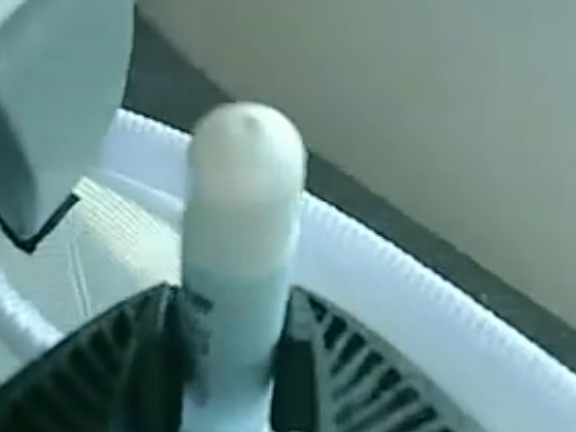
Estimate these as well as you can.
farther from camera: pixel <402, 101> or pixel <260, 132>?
pixel <402, 101>
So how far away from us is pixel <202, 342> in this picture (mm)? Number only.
118
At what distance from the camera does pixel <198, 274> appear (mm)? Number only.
112
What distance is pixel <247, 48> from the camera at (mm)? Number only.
621
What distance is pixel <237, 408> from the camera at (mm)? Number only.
124
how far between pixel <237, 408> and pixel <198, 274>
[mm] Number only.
22
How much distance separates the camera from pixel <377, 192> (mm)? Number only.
570
